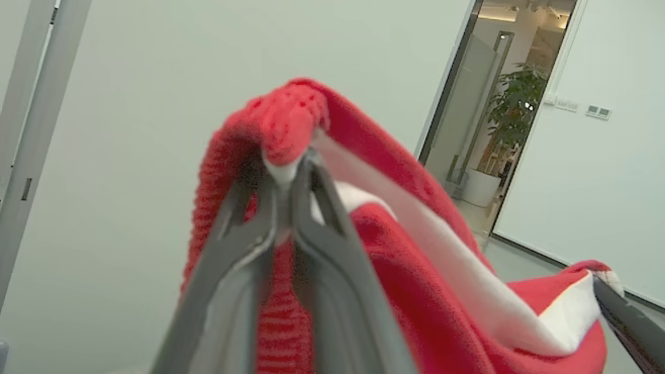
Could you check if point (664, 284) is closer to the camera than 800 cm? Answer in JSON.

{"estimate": true}

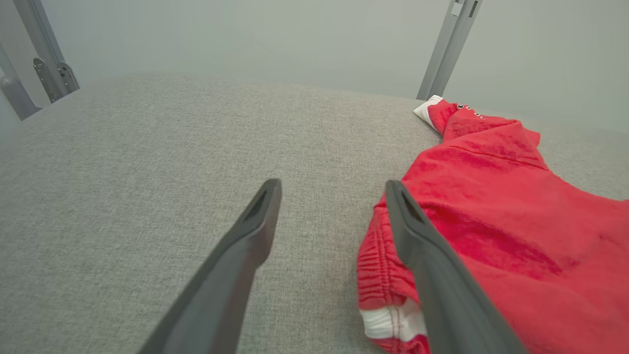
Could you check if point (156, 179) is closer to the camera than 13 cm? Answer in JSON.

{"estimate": false}

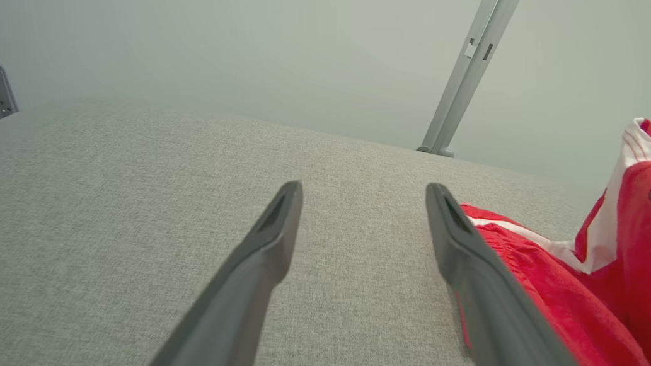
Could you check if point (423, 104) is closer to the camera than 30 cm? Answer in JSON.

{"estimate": false}

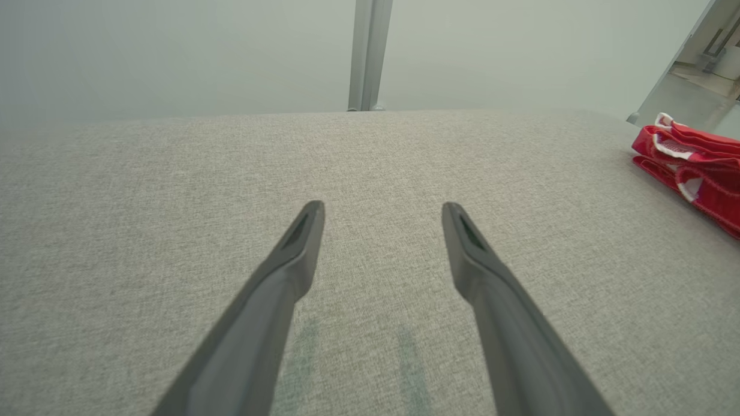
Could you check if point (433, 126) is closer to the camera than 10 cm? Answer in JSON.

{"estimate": false}

